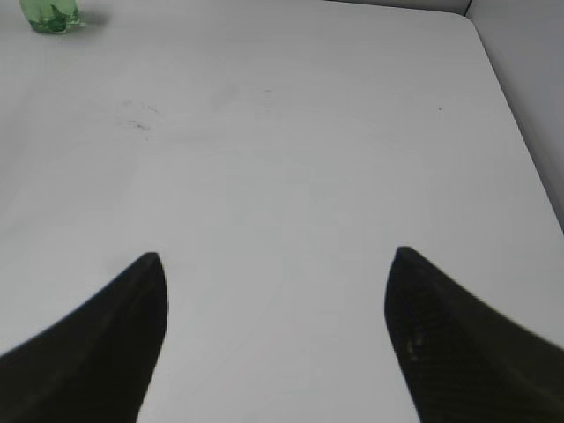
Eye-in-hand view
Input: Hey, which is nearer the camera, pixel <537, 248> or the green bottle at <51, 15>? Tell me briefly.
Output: Pixel <537, 248> is closer to the camera.
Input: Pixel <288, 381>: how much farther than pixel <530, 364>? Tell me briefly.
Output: 22.2 cm farther.
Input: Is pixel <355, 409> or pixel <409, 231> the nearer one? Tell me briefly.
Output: Pixel <355, 409>, I think.
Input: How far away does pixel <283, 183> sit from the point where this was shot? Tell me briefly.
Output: Estimated at 39.9 cm.
